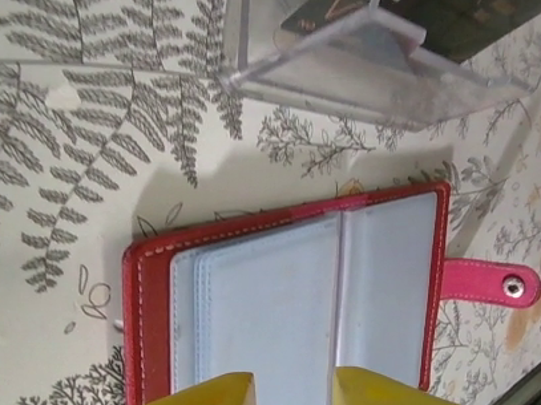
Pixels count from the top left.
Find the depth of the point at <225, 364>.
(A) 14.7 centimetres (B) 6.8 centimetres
A
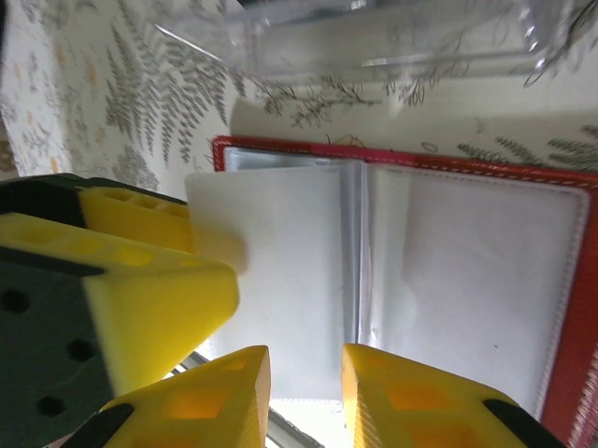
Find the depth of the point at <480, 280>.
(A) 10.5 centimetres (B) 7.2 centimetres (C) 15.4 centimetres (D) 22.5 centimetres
A
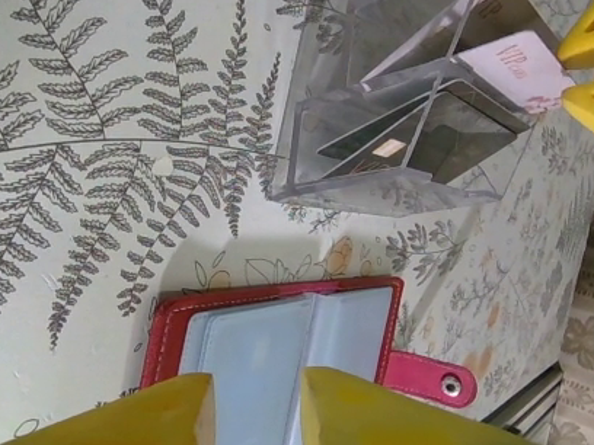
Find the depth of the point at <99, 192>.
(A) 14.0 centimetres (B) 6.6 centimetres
A
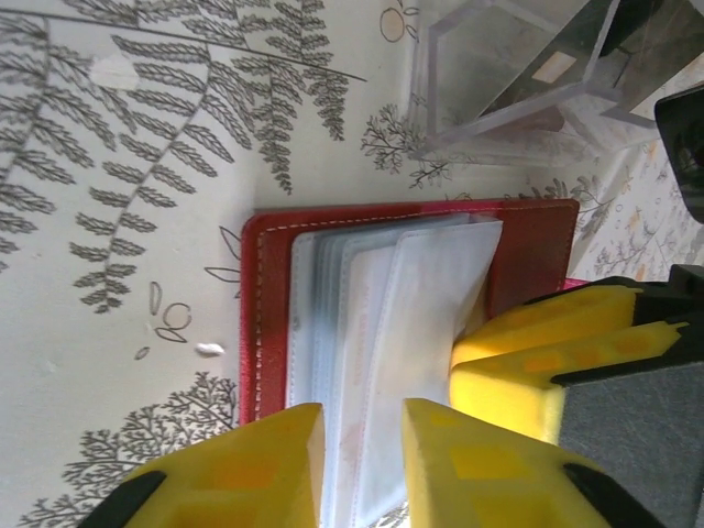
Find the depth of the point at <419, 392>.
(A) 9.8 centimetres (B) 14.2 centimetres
B
